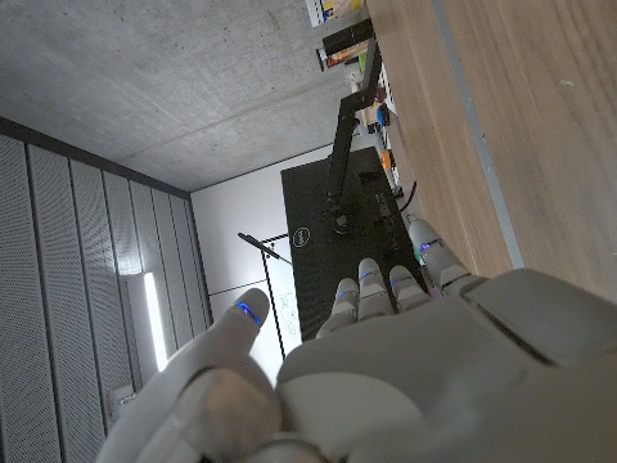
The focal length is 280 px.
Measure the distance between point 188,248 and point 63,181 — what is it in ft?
3.024

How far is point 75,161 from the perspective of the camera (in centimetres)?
159.6

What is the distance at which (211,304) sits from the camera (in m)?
2.359

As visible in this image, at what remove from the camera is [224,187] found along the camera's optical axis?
2.474 metres

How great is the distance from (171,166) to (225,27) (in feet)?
3.582

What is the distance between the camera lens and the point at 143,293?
166.6 centimetres

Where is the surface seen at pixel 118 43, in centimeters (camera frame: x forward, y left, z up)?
(118.3, 75.9, 69.0)

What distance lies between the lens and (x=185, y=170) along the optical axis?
2.167 metres

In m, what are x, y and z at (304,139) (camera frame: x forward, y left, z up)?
(2.254, 0.034, 0.654)

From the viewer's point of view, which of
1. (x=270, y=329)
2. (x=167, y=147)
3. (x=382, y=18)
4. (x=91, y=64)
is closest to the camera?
(x=382, y=18)

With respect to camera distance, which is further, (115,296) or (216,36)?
(115,296)

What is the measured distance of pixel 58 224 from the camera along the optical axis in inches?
55.62

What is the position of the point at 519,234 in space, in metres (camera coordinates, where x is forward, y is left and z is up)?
(0.225, -0.168, -0.003)

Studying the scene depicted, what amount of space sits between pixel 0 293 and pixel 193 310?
1127mm

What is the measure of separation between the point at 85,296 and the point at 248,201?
1278 millimetres

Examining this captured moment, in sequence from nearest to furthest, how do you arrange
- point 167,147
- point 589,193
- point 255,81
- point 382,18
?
point 589,193, point 382,18, point 255,81, point 167,147

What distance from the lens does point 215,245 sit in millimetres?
2408

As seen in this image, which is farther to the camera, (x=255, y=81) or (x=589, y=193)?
(x=255, y=81)

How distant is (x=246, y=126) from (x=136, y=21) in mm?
816

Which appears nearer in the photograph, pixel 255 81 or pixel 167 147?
pixel 255 81

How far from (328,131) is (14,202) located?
1.839m

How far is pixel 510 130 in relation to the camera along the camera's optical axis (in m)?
0.207

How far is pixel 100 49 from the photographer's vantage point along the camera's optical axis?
1.186m
